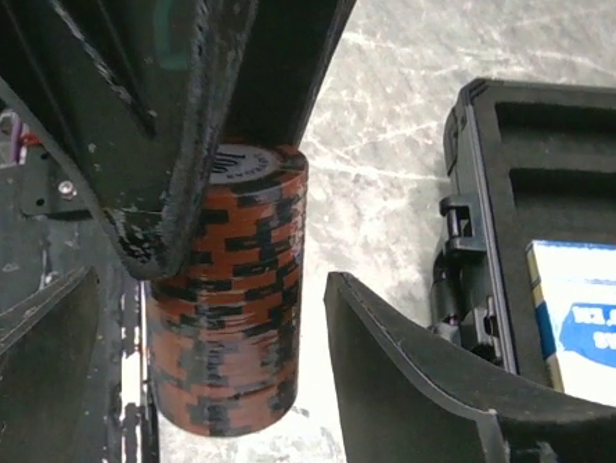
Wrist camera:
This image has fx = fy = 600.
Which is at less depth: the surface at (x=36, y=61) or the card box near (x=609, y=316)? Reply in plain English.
It looks like the surface at (x=36, y=61) is nearer.

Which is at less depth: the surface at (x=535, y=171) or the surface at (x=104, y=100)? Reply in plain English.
It looks like the surface at (x=104, y=100) is nearer.

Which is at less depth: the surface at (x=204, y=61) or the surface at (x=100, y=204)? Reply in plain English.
It looks like the surface at (x=204, y=61) is nearer.

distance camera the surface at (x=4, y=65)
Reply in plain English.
Close to 103 millimetres.

